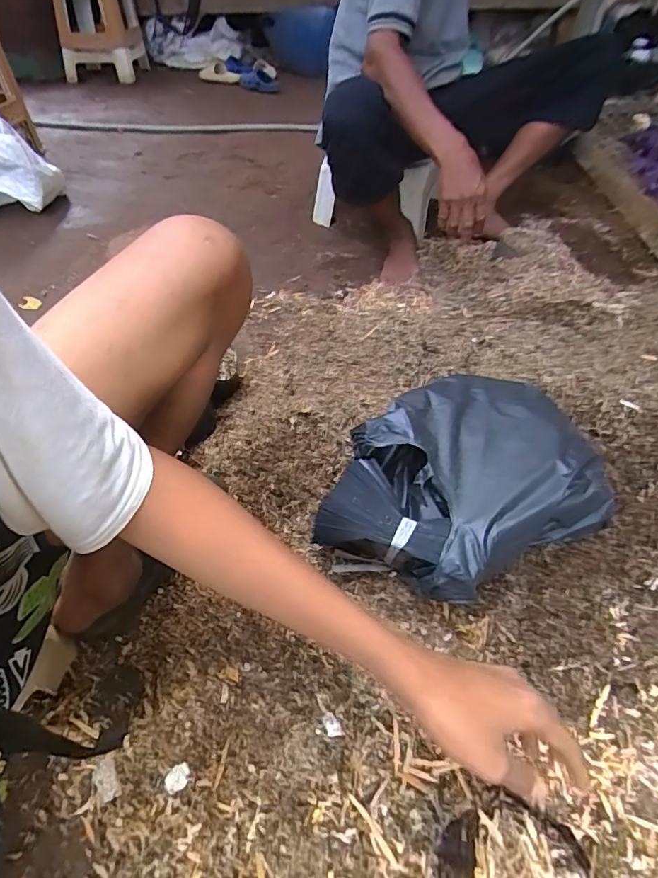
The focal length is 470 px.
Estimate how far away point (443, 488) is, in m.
0.43
